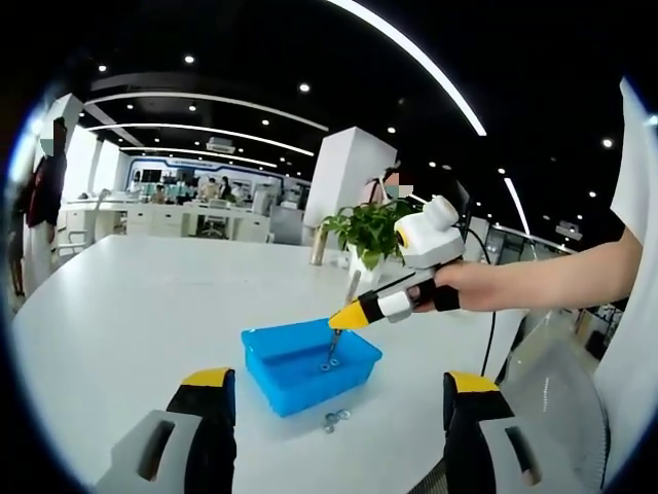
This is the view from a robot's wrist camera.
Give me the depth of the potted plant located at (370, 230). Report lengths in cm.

73.2 centimetres

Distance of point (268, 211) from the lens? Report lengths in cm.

316.2 centimetres

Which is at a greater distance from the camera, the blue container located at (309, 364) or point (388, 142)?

point (388, 142)

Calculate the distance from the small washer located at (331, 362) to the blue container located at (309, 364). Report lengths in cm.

3.7 centimetres

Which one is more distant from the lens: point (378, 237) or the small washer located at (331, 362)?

point (378, 237)

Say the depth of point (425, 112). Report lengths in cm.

211.8 centimetres

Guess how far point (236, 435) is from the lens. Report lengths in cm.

15.9 centimetres

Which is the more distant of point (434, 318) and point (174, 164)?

point (174, 164)

